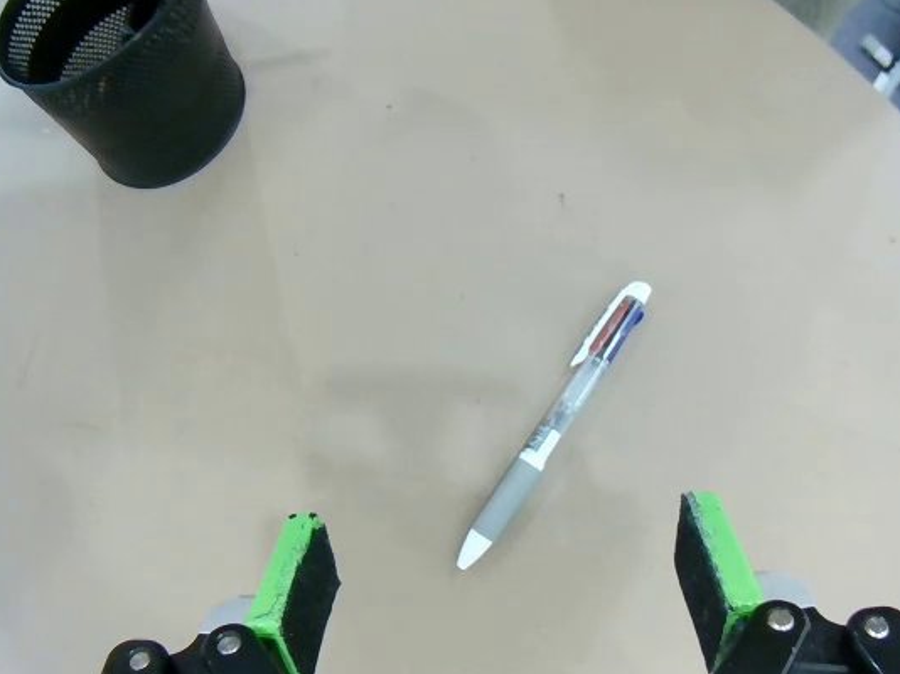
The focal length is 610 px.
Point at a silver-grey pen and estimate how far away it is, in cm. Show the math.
Location: (562, 423)
Edge pixels: (458, 568), (643, 284)
Span in the image = sqrt((643 - 458)**2 + (568 - 284)**2) = 339 px
True span ~ 14.1 cm
Depth = focal length * true span / span in the image = 610 * 14.1 / 339 = 25.4 cm
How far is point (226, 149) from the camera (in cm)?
24.3
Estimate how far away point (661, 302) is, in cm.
26.3
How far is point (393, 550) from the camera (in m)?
0.238
